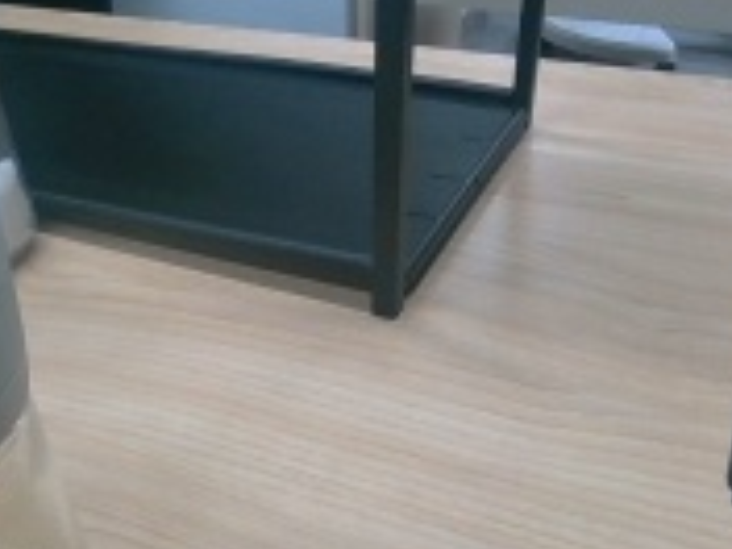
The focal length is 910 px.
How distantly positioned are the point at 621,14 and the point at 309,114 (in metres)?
1.415

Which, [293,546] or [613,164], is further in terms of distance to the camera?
[613,164]

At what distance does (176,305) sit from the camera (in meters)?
0.394

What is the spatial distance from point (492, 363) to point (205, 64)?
376 millimetres

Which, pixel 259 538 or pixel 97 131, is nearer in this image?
pixel 259 538

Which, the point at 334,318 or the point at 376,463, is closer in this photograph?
the point at 376,463

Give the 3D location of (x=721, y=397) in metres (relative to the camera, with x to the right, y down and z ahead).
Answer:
(0.124, 0.043, 0.335)

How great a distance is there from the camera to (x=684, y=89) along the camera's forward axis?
615 mm

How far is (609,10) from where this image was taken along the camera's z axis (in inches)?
71.22

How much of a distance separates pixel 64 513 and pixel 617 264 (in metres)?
0.299

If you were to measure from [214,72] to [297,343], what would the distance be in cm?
31.5

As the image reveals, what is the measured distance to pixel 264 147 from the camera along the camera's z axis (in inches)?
19.98

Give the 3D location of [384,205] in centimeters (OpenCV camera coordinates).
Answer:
(0.7, -2.8, 36.7)

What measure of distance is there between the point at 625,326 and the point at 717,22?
1.552m

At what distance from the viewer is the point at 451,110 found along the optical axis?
0.555 metres

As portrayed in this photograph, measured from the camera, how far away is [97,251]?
1.446ft

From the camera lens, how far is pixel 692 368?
1.145ft

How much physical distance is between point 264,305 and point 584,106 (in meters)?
0.297

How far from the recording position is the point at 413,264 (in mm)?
401

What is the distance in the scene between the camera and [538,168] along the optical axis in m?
0.511

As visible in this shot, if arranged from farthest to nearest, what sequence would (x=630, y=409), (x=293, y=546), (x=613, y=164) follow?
1. (x=613, y=164)
2. (x=630, y=409)
3. (x=293, y=546)

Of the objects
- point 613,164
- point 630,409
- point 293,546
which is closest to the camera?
point 293,546

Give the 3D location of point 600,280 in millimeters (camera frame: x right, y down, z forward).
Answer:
(101, 3, 406)
